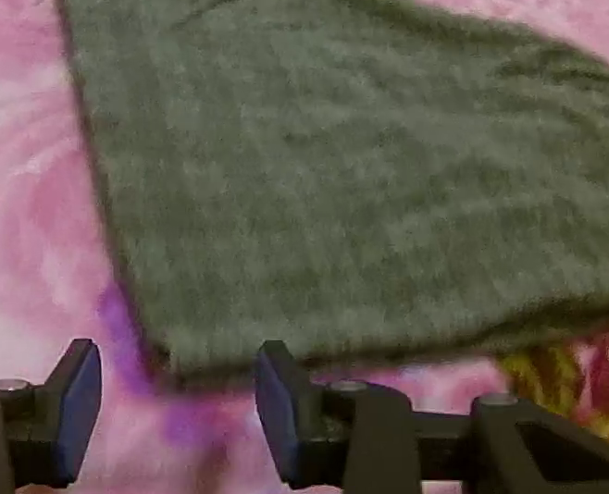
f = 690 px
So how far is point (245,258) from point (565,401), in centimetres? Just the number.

13.8

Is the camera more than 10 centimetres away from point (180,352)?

Yes.

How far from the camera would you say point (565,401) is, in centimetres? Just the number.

25.3

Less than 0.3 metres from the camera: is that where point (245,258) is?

Yes.

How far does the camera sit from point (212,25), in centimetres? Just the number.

31.7

